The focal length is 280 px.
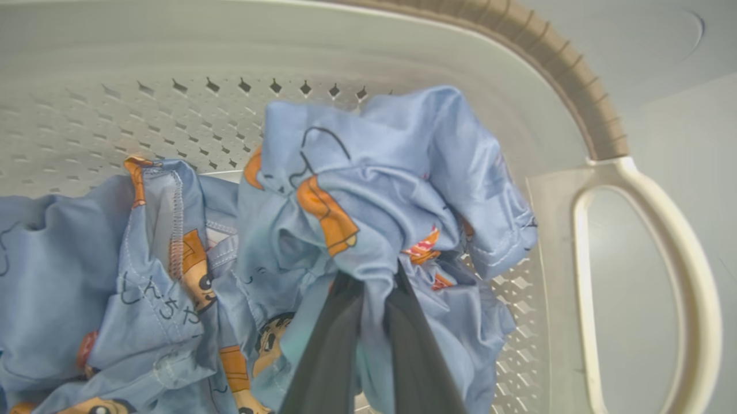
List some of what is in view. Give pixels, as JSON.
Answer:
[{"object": "clothes", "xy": [356, 172]}, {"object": "white handle", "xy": [651, 190]}, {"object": "basket", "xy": [576, 98]}]

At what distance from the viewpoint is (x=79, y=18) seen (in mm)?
91
